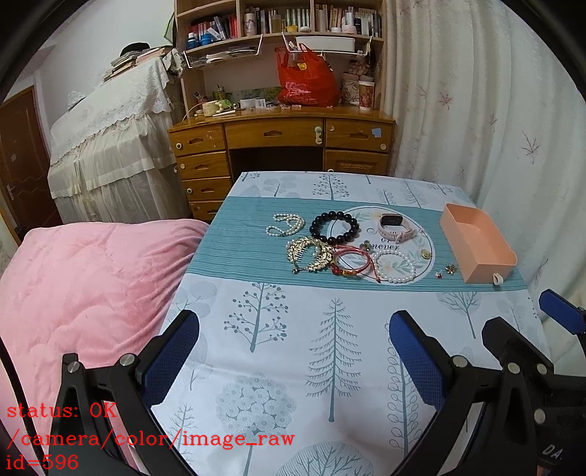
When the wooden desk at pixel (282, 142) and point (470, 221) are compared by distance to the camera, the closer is point (470, 221).
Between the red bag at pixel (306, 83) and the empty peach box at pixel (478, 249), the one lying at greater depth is the red bag.
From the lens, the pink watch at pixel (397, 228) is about 40 centimeters away.
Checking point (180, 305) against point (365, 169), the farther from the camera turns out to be point (365, 169).
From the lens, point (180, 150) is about 106 centimeters away.
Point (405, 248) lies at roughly 36 centimeters from the camera.
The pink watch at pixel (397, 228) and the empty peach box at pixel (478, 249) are 19 centimeters apart.
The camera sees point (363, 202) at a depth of 47 centimeters.
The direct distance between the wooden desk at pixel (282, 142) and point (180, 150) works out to 58 centimeters.
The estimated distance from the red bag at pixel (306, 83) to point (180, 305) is 111 centimeters.
